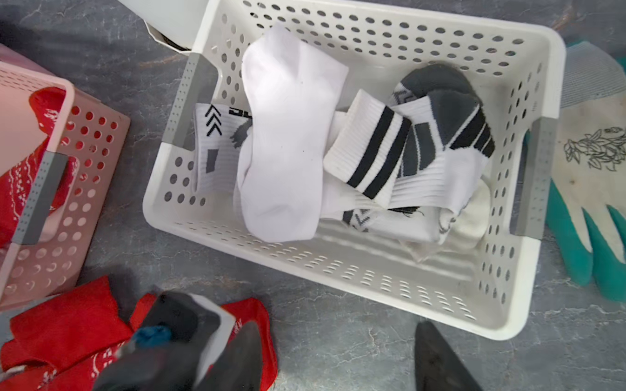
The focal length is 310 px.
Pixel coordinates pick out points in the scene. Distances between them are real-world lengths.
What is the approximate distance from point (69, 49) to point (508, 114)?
0.53m

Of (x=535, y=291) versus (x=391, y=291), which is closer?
(x=391, y=291)

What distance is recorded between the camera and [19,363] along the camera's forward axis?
1.188 ft

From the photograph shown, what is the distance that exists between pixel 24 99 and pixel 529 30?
1.862 ft

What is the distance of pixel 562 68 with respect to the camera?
0.20 meters

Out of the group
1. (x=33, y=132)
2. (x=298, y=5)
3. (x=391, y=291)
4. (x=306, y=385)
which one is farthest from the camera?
(x=33, y=132)

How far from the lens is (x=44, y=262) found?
0.33m

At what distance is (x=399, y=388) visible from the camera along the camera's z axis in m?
0.29

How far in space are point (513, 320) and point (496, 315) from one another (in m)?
0.02

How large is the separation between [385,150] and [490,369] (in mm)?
196

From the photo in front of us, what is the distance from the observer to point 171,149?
0.27 meters

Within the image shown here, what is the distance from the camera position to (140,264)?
1.183 ft

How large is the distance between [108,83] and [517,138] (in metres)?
0.46

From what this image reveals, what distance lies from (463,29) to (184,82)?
23.6cm

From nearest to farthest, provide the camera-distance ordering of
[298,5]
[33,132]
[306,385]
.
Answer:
[298,5]
[306,385]
[33,132]

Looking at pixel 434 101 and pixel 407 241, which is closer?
pixel 434 101

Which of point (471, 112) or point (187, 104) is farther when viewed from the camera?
point (187, 104)

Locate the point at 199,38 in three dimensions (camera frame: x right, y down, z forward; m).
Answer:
(-0.101, -0.131, 0.275)

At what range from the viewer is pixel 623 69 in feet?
0.80

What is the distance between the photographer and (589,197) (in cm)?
24.2

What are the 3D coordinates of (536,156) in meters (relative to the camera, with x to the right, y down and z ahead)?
(0.152, -0.025, 0.201)

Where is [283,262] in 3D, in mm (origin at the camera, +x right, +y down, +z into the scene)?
(-21, 45, 239)

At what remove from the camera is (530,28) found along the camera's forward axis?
20.9 centimetres
